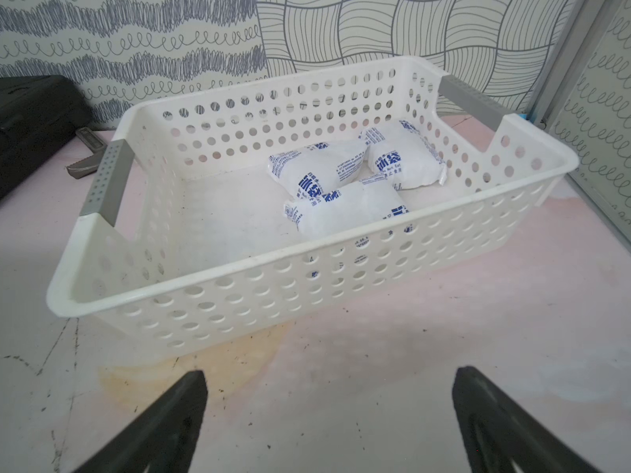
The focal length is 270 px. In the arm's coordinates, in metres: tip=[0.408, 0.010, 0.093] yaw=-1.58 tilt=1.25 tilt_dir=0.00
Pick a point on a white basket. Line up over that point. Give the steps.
White basket: at (216, 273)
Spot straight below the gripper: (333, 430)
Gap right in the image ≈ -0.053 m
Gap up in the image ≈ 0.044 m
Image right, in the arm's axes = (cos(yaw), sin(yaw)) = (cos(-1.58), sin(-1.58)) = (-0.009, -1.000)
Image up, in the arm's axes = (-sin(yaw), cos(yaw)) = (1.000, -0.009)
Move = gap right · image right + gap up · image up = -0.053 · (-0.009, -1.000) + 0.044 · (1.000, -0.009) = (0.044, 0.053) m
Goal = tip + move = (0.408, 0.010) + (0.044, 0.053) = (0.452, 0.063) m
Length of the move = √(0.044² + 0.053²) = 0.069 m
Lined up to begin with (within 0.02 m)? 0.069 ≥ 0.02, so no
